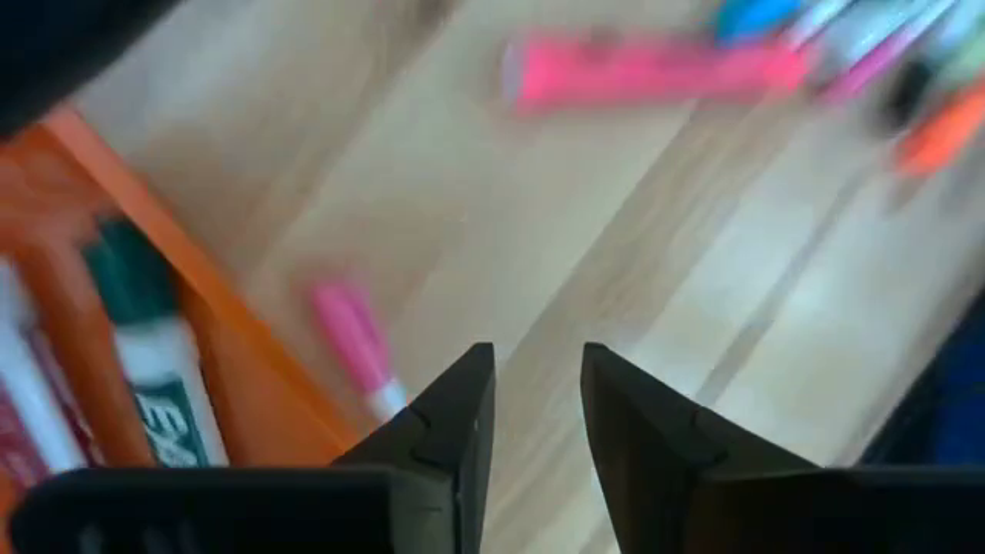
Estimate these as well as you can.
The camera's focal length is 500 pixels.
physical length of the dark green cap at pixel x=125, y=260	2.6cm
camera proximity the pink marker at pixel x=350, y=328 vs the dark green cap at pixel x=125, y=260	The dark green cap
